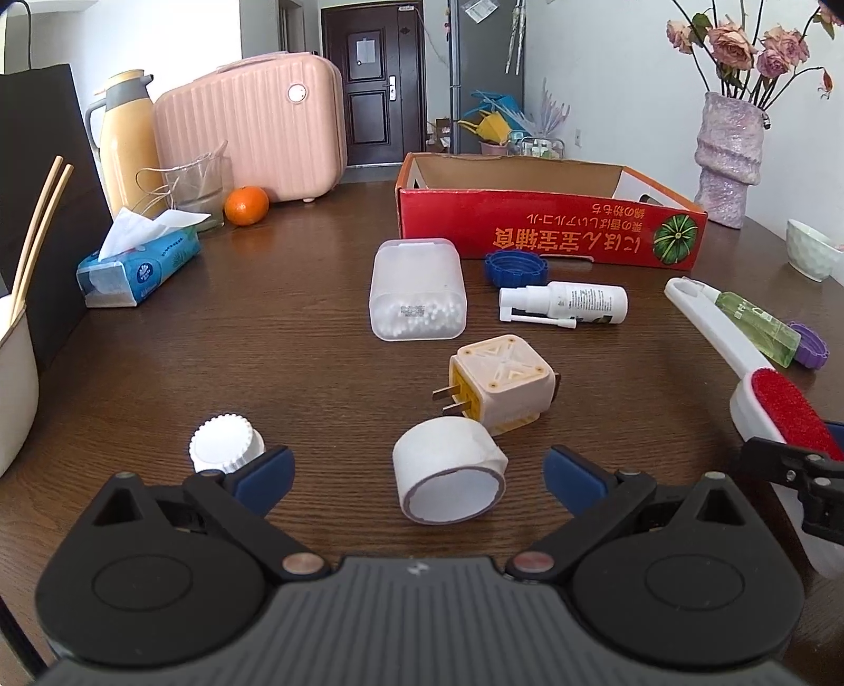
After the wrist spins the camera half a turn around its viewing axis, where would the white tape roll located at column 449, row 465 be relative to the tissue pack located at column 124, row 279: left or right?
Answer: left
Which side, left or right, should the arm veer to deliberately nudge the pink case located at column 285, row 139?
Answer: left
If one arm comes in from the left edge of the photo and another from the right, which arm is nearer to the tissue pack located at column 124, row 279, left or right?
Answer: left
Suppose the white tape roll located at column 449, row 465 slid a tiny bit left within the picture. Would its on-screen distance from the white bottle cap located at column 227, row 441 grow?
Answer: no
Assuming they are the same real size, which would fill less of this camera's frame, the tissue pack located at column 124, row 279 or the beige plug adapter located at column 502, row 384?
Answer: the tissue pack
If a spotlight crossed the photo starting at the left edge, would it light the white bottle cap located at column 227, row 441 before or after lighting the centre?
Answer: before
